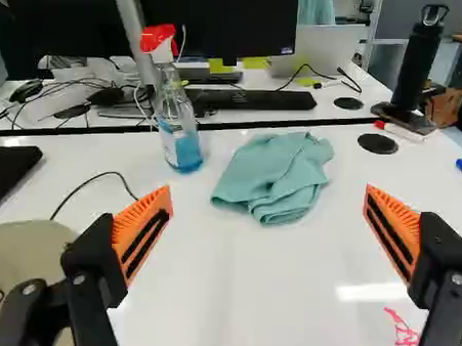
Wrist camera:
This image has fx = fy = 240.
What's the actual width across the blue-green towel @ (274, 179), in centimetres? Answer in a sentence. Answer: The blue-green towel @ (274, 179) has a width of 18.2 cm.
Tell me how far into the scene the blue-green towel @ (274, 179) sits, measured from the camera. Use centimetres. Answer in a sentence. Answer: The blue-green towel @ (274, 179) has a depth from the camera of 42.4 cm.
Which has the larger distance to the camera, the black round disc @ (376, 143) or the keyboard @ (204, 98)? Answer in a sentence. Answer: Between the black round disc @ (376, 143) and the keyboard @ (204, 98), the one lying at greater depth is the keyboard.
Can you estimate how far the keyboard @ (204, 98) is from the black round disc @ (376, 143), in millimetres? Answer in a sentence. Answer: The distance from the black round disc @ (376, 143) to the keyboard @ (204, 98) is 481 mm.
